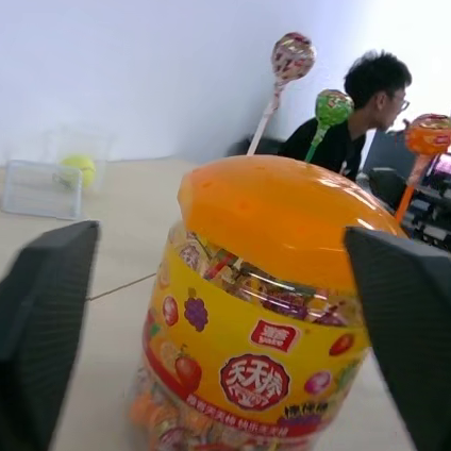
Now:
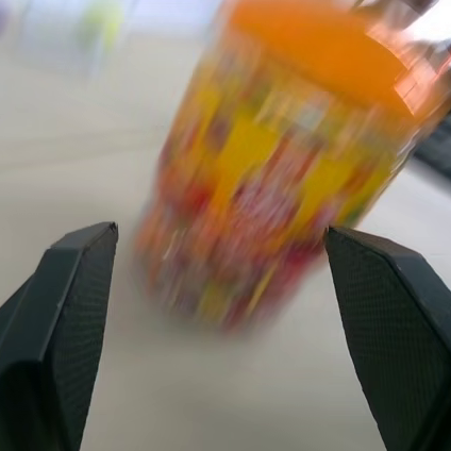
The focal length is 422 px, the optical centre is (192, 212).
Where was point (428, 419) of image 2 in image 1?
on the gripper
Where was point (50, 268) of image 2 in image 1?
on the gripper
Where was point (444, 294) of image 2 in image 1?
on the gripper
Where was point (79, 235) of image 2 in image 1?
on the gripper
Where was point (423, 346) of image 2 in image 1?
on the gripper
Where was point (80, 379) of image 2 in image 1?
on the gripper
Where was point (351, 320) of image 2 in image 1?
on the gripper
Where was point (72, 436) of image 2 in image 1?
on the gripper
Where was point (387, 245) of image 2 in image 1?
on the gripper
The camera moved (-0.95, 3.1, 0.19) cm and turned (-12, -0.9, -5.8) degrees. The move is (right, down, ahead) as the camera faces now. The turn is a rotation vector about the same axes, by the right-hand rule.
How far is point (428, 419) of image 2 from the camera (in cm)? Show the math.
In image 1: it moves with the camera, so can't triangulate
Depth ≈ 6.3 cm
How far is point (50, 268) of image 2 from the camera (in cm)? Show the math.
In image 1: it moves with the camera, so can't triangulate
Depth ≈ 7.3 cm
